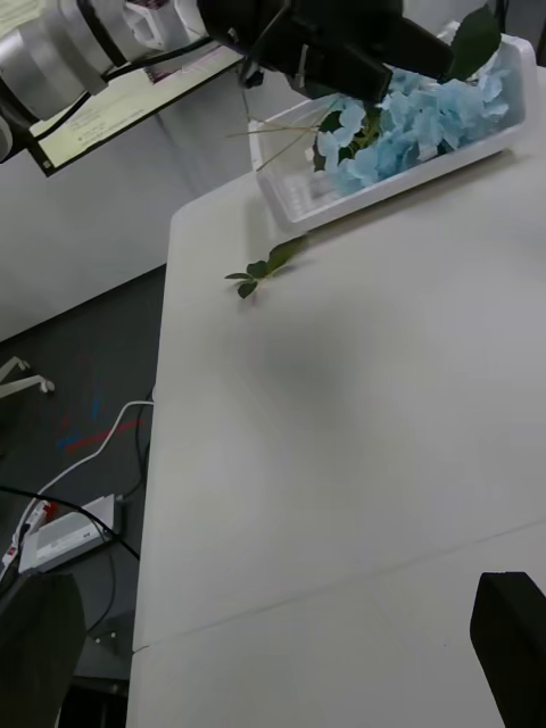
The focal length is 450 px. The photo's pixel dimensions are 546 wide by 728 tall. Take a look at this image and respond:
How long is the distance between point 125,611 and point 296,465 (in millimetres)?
1103

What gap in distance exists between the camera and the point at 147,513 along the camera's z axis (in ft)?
1.412

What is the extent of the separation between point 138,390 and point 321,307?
147.5 centimetres

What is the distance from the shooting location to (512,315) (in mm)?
416

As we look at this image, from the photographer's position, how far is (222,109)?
80.14 inches

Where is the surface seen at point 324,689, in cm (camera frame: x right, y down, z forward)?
(3.6, 20.2, 27.6)

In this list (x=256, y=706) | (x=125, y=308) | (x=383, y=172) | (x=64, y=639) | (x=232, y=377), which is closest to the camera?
(x=64, y=639)

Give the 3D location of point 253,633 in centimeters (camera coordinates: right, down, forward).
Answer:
(-1.0, 19.0, 31.6)

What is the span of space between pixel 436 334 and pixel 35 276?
2.644 m

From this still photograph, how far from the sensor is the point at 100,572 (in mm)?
1346

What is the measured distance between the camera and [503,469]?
323 millimetres

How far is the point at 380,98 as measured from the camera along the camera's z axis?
351 mm

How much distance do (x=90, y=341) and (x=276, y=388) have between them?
2108mm

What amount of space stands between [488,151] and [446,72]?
26.3cm

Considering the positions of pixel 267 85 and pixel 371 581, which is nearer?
pixel 371 581

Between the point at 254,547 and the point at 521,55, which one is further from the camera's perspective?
the point at 521,55

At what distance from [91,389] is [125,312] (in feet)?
1.821

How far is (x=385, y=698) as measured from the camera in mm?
260

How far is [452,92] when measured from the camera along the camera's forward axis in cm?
57.7

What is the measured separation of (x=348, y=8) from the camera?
1.073ft

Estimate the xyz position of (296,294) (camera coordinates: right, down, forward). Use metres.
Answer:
(0.038, -0.094, 0.585)

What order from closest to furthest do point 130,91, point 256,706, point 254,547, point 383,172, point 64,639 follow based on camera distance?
1. point 64,639
2. point 256,706
3. point 254,547
4. point 383,172
5. point 130,91

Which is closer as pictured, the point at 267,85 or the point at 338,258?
the point at 338,258
